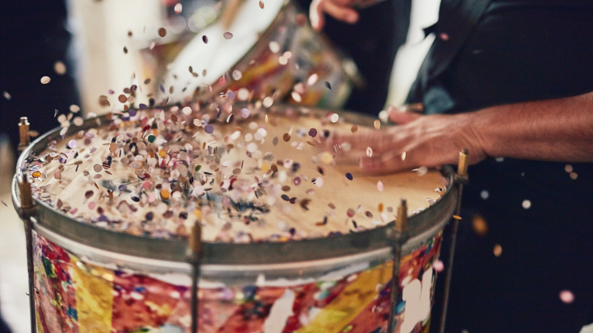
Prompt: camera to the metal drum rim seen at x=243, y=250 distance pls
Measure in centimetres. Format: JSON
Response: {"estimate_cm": 61.4}

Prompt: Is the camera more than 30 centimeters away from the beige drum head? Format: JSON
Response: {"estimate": true}

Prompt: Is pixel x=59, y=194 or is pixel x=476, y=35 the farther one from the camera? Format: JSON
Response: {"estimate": "pixel x=476, y=35"}

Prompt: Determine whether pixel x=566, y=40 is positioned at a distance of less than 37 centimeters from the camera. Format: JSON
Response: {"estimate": false}

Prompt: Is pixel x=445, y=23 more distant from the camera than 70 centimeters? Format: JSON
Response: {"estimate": true}

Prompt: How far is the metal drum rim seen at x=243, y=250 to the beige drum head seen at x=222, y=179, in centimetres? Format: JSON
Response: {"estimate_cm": 17.3}

